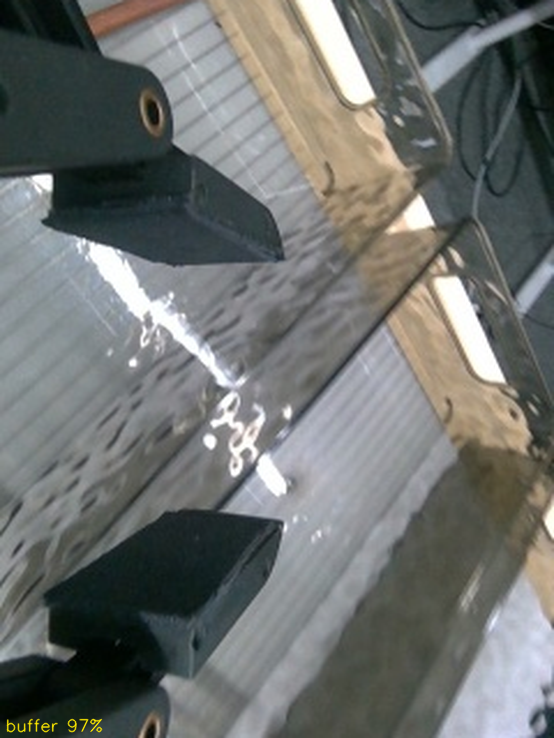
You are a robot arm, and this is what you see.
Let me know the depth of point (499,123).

56.1 in

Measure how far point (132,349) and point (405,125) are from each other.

6.2 in

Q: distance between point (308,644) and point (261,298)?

7.9 in

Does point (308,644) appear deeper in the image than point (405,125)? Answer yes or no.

yes

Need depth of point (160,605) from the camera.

2.9 in

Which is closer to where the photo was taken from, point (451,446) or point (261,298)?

point (261,298)

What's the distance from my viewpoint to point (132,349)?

8.6 in

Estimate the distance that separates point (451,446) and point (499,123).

56.2 in

